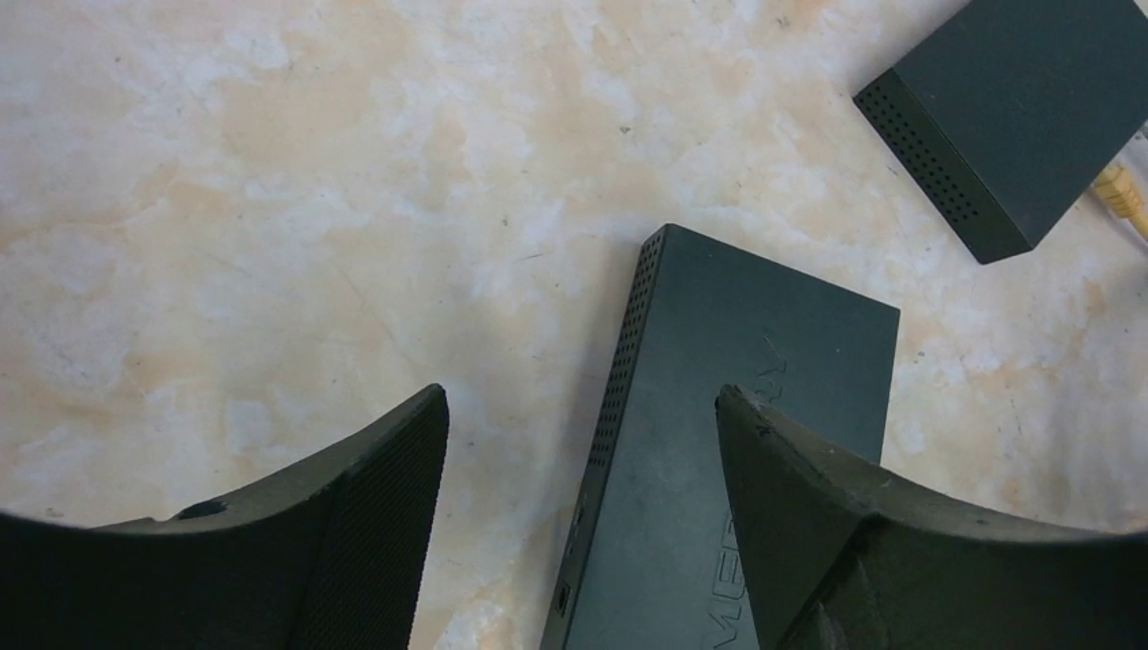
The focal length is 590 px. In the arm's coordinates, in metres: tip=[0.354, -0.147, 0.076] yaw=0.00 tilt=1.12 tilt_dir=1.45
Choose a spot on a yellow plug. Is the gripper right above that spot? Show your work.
Yellow plug: pixel (1113, 186)
Where the gripper would land: (541, 418)
Error right in the image ≈ 0.275 m
Error up in the image ≈ 0.116 m
Image right, in the arm's axes = (cos(yaw), sin(yaw)) = (cos(0.00), sin(0.00)) = (1.000, 0.000)
Image up, in the arm's axes = (-sin(yaw), cos(yaw)) = (0.000, 1.000)
Move = error right * image right + error up * image up = 0.275 * (1.000, 0.000) + 0.116 * (0.000, 1.000) = (0.275, 0.116) m
Goal = tip + move = (0.354, -0.147) + (0.275, 0.116) = (0.629, -0.031) m
Distance to move = sqrt(0.275^2 + 0.116^2) = 0.298 m
Lined up (within 0.02 m)? 0.298 >= 0.02, so no
